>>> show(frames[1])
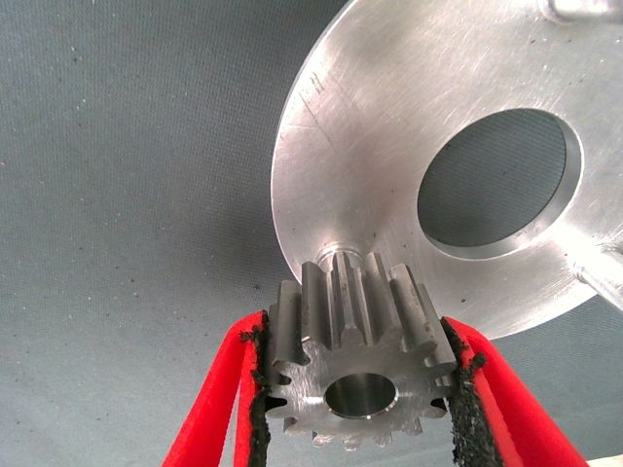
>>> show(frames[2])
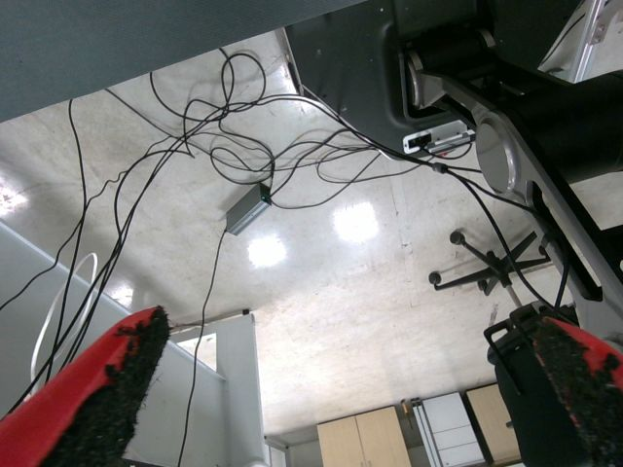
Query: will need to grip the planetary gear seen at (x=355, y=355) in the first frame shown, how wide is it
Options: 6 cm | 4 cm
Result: 4 cm
